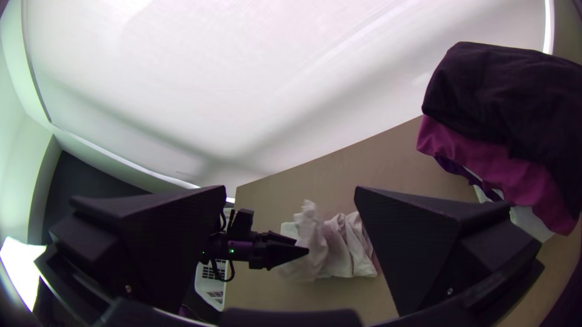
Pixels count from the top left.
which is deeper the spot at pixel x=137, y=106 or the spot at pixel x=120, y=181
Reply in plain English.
Of the spot at pixel x=137, y=106 and the spot at pixel x=120, y=181, the more remote from the camera is the spot at pixel x=120, y=181.
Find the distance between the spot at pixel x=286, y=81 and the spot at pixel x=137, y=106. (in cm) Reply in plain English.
Between the spot at pixel x=286, y=81 and the spot at pixel x=137, y=106, the distance is 50.7 cm.
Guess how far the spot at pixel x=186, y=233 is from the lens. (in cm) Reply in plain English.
The spot at pixel x=186, y=233 is at a depth of 6.6 cm.
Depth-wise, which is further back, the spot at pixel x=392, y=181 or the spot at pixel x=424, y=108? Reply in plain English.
Between the spot at pixel x=392, y=181 and the spot at pixel x=424, y=108, the object deeper in the scene is the spot at pixel x=392, y=181.
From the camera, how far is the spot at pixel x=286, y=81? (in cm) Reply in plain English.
The estimated depth of the spot at pixel x=286, y=81 from the camera is 49.9 cm.
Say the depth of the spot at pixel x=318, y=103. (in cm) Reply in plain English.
Measured from the camera, the spot at pixel x=318, y=103 is 56.3 cm away.
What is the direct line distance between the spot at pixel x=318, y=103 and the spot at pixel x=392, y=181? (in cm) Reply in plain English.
The spot at pixel x=318, y=103 and the spot at pixel x=392, y=181 are 28.5 cm apart.
